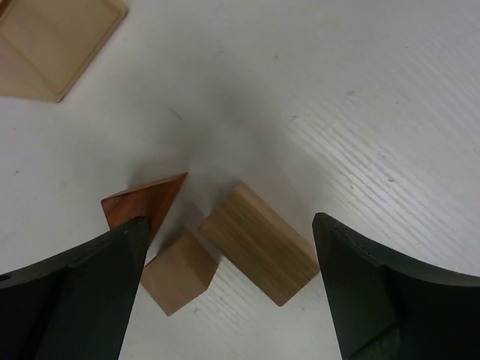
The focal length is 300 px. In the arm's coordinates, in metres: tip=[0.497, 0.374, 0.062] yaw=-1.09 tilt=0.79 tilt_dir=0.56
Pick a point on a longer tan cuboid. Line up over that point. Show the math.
Longer tan cuboid: pixel (259, 243)
Going straight down, the gripper lands at: (232, 217)
Offset right in the image ≈ 0.015 m
Offset up in the image ≈ -0.013 m
Image right, in the arm's axes = (cos(yaw), sin(yaw)) = (cos(-1.09), sin(-1.09)) = (0.462, -0.887)
Image up, in the arm's axes = (-sin(yaw), cos(yaw)) = (0.887, 0.462)
Move = offset right × image right + offset up × image up = 0.015 × (0.462, -0.887) + (-0.013) × (0.887, 0.462) = (-0.005, -0.019) m
Goal = tip + move = (0.497, 0.374) + (-0.005, -0.019) = (0.492, 0.355) m
Distance to move = √((-0.005)² + (-0.019)²) = 0.01965 m
Lined up before moving (within 0.02 m)? 0.01965 < 0.02, so yes
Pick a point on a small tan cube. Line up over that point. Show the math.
Small tan cube: pixel (178, 274)
Going straight down, the gripper lands at: (232, 217)
Offset right in the image ≈ -0.029 m
Offset up in the image ≈ -0.029 m
Image right, in the arm's axes = (cos(yaw), sin(yaw)) = (cos(-1.09), sin(-1.09)) = (0.462, -0.887)
Image up, in the arm's axes = (-sin(yaw), cos(yaw)) = (0.887, 0.462)
Move = offset right × image right + offset up × image up = -0.029 × (0.462, -0.887) + (-0.029) × (0.887, 0.462) = (-0.039, 0.012) m
Goal = tip + move = (0.497, 0.374) + (-0.039, 0.012) = (0.458, 0.386) m
Distance to move = √((-0.039)² + 0.012²) = 0.041 m
Lined up before moving (within 0.02 m)? 0.041 ≥ 0.02, so no
